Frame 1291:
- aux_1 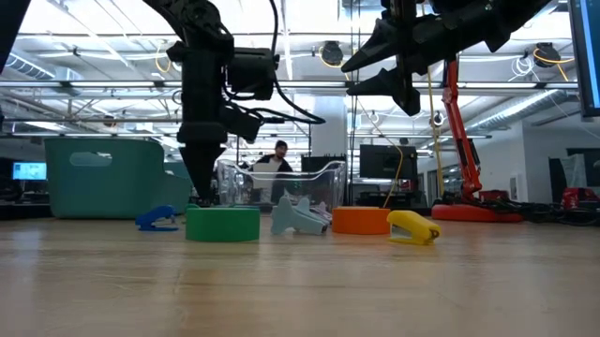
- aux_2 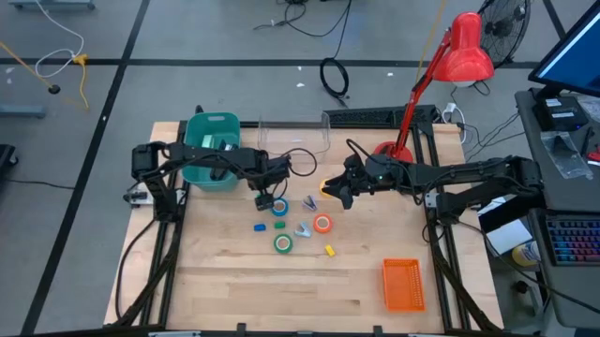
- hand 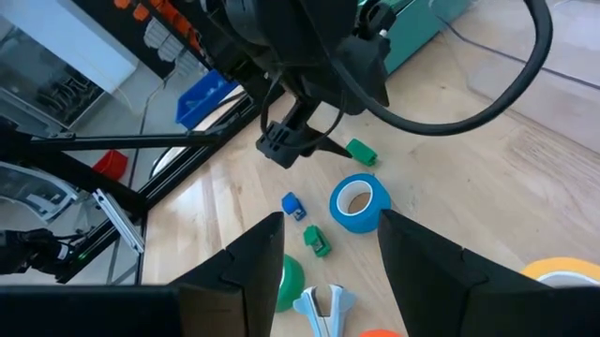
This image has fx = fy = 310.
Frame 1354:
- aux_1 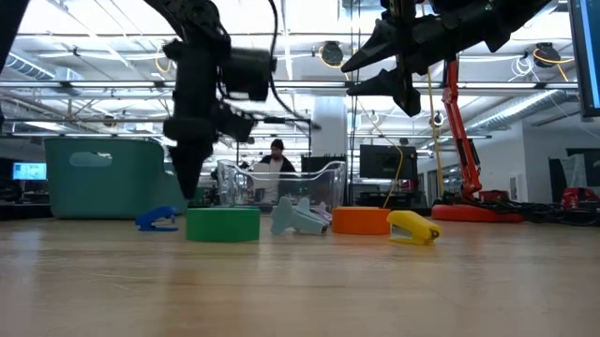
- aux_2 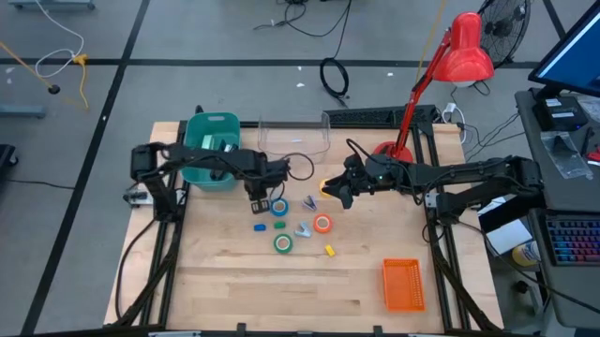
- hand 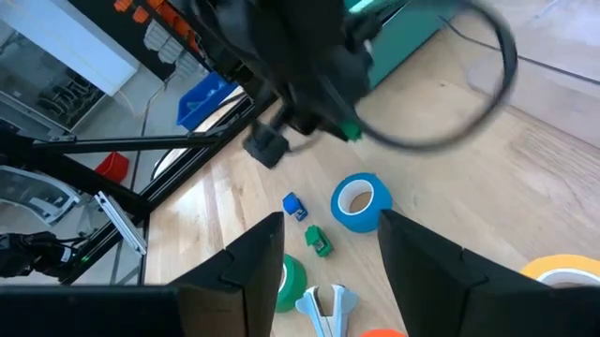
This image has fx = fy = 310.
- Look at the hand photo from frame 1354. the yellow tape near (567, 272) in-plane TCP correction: 16.1 centimetres to the right / 7.4 centimetres down
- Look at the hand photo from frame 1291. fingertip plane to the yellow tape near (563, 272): 6.5 centimetres
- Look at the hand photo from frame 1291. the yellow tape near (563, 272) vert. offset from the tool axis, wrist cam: 7.5 centimetres down
